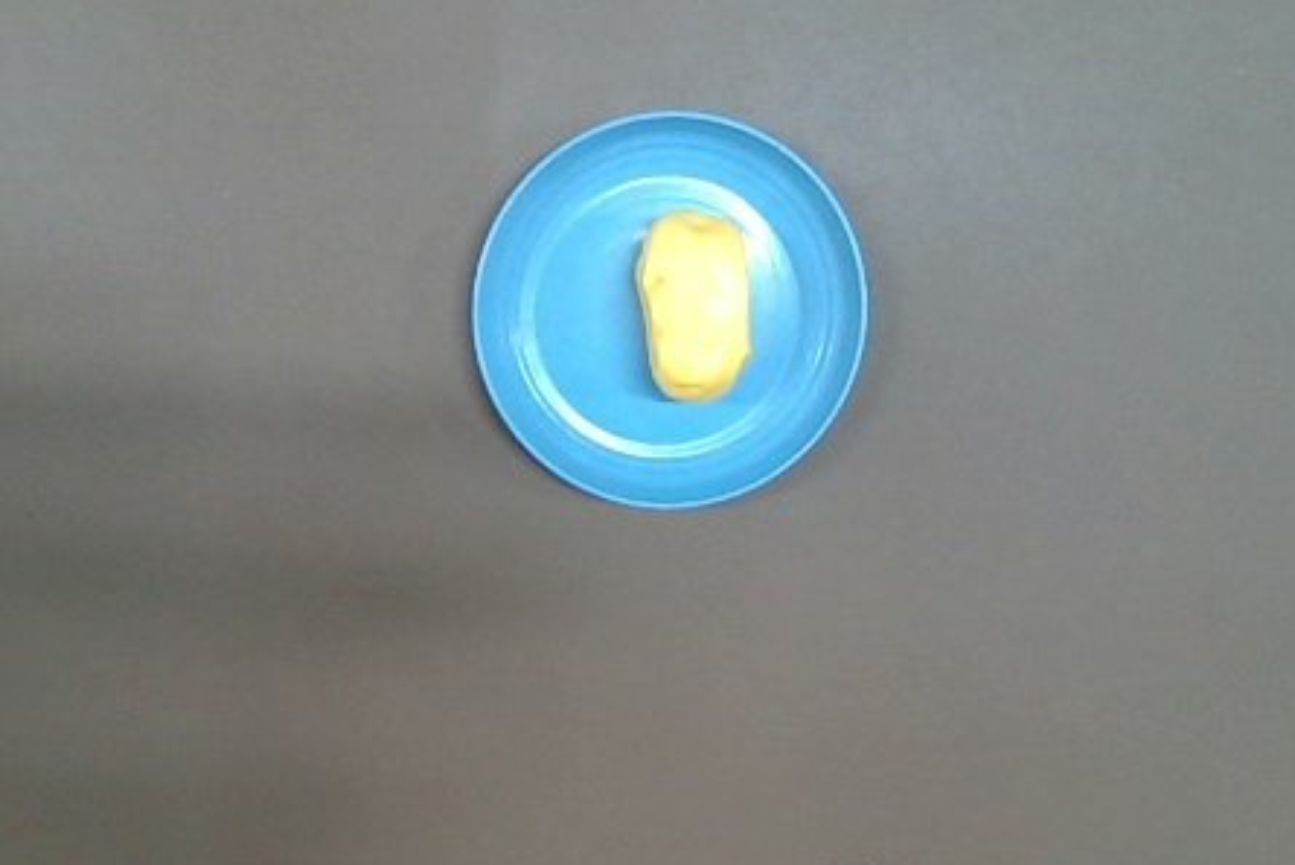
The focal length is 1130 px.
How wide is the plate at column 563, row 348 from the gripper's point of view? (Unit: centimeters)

19.8 cm.

